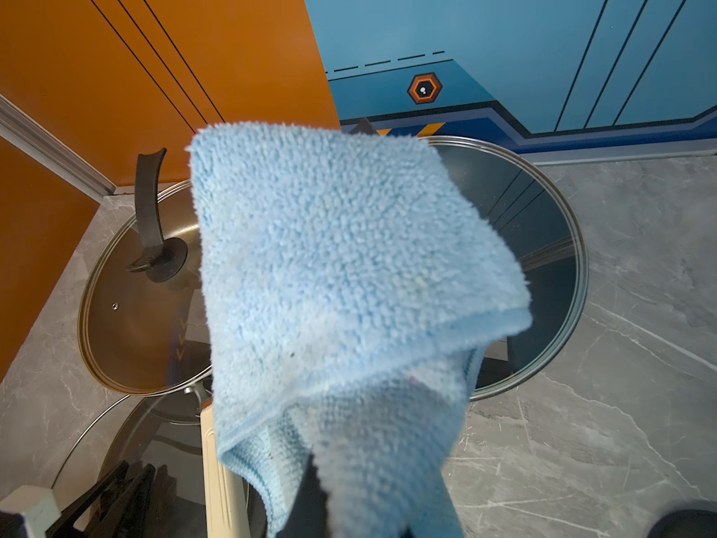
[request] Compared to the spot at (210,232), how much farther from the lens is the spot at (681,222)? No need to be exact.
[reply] 31 cm
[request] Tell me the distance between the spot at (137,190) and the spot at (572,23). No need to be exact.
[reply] 55 cm
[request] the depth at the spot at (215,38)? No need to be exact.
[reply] 39 cm
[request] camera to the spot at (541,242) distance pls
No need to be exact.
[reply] 36 cm
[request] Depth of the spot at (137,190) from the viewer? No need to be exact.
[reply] 37 cm
